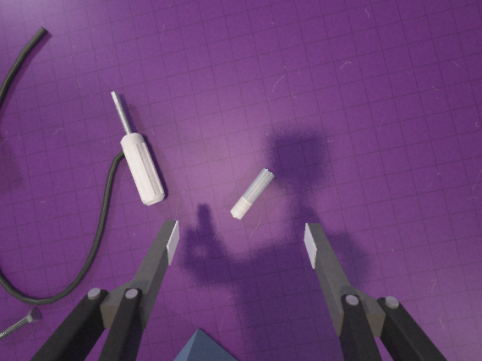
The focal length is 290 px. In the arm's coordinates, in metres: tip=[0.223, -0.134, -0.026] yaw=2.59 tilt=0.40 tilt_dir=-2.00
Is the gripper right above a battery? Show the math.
Battery: at (252, 194)
Where the gripper would land: (245, 213)
Gap right in the image ≈ 0.005 m
Gap up in the image ≈ 0.017 m
Image right, in the arm's axes = (cos(yaw), sin(yaw)) = (cos(2.59), sin(2.59)) = (-0.852, 0.524)
Image up, in the arm's axes = (-sin(yaw), cos(yaw)) = (-0.524, -0.852)
Move = gap right × image right + gap up × image up = 0.005 × (-0.852, 0.524) + 0.017 × (-0.524, -0.852) = (-0.013, -0.012) m
Goal = tip + move = (0.223, -0.134) + (-0.013, -0.012) = (0.210, -0.146) m
Distance to move = √((-0.013)² + (-0.012)²) = 0.018 m
Lined up (within 0.02 m)? 0.018 < 0.02, so yes
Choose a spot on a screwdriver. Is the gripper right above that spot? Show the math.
Screwdriver: at (139, 160)
Where the gripper would land: (245, 213)
Gap right in the image ≈ -0.082 m
Gap up in the image ≈ 0.041 m
Image right, in the arm's axes = (cos(yaw), sin(yaw)) = (cos(2.59), sin(2.59)) = (-0.852, 0.524)
Image up, in the arm's axes = (-sin(yaw), cos(yaw)) = (-0.524, -0.852)
Move = gap right × image right + gap up × image up = -0.082 × (-0.852, 0.524) + 0.041 × (-0.524, -0.852) = (0.048, -0.078) m
Goal = tip + move = (0.223, -0.134) + (0.048, -0.078) = (0.271, -0.212) m
Distance to move = √(0.048² + (-0.078)²) = 0.092 m
Lined up (within 0.02 m)? 0.092 ≥ 0.02, so no
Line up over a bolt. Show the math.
Bolt: at (19, 325)
Where the gripper would land: (245, 213)
Gap right in the image ≈ -0.183 m
Gap up in the image ≈ -0.095 m
Image right, in the arm's axes = (cos(yaw), sin(yaw)) = (cos(2.59), sin(2.59)) = (-0.852, 0.524)
Image up, in the arm's axes = (-sin(yaw), cos(yaw)) = (-0.524, -0.852)
Move = gap right × image right + gap up × image up = -0.183 × (-0.852, 0.524) + (-0.095) × (-0.524, -0.852) = (0.206, -0.015) m
Goal = tip + move = (0.223, -0.134) + (0.206, -0.015) = (0.429, -0.149) m
Distance to move = √(0.206² + (-0.015)²) = 0.207 m
Lined up to begin with (within 0.02 m)? 0.207 ≥ 0.02, so no
